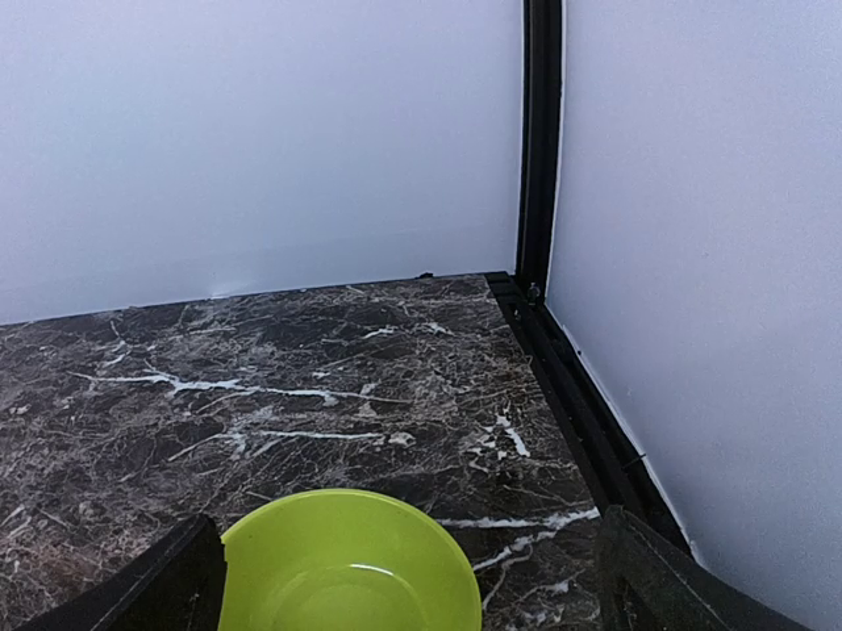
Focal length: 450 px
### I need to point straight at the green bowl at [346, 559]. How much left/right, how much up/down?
Left 3.0 centimetres; down 9.7 centimetres.

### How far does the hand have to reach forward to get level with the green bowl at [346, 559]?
6.0 centimetres.

